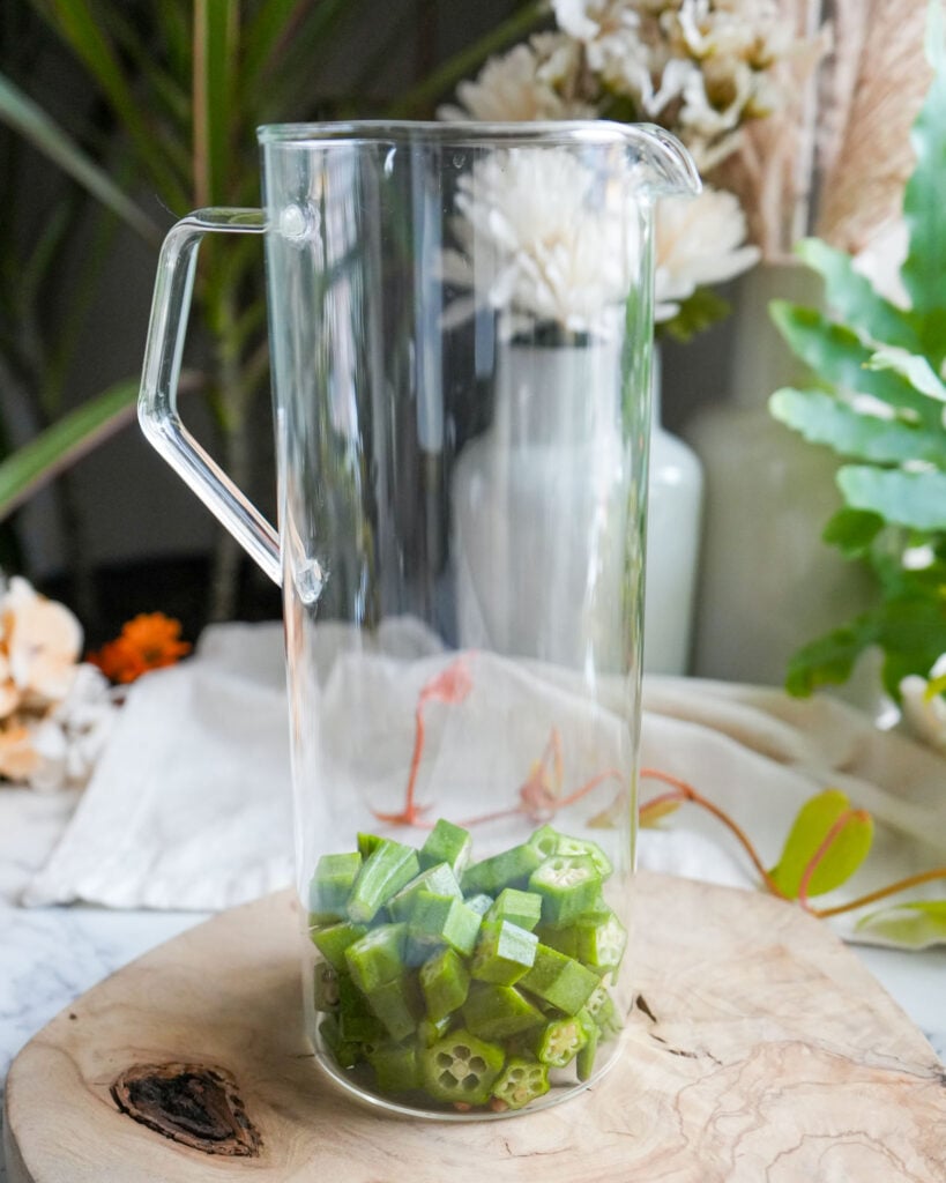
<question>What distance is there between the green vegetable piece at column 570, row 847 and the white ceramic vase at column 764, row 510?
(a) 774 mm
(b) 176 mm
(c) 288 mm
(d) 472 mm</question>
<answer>(c) 288 mm</answer>
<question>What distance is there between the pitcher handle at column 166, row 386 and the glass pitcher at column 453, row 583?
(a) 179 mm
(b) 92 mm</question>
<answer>(b) 92 mm</answer>
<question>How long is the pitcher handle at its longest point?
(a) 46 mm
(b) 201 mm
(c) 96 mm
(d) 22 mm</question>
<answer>(c) 96 mm</answer>
